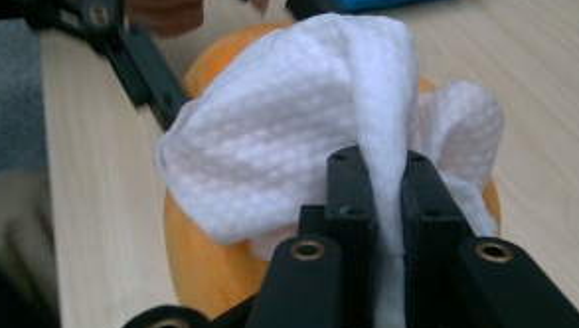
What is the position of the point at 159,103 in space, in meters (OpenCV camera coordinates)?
(-0.040, -0.019, 0.138)

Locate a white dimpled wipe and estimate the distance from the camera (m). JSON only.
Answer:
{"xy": [299, 135], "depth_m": 0.103}

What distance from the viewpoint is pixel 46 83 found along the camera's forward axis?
0.294 meters

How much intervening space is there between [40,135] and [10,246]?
102.0cm

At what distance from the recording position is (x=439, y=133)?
113 millimetres

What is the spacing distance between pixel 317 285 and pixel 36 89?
147.1cm

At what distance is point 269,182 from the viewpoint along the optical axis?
0.349ft

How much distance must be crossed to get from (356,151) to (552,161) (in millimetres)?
191

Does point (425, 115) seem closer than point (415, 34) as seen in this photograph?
Yes

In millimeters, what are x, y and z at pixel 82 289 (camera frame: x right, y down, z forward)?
(-93, 57, 206)

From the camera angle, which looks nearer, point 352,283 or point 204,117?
point 352,283

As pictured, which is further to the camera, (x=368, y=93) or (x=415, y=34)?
(x=415, y=34)

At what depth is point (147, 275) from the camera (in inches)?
8.19

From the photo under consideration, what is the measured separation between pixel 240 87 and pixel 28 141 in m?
1.278

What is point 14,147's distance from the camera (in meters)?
1.182

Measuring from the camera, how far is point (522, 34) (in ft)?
1.004

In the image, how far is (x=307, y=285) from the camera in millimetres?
61

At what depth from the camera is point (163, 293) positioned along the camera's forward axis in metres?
0.202
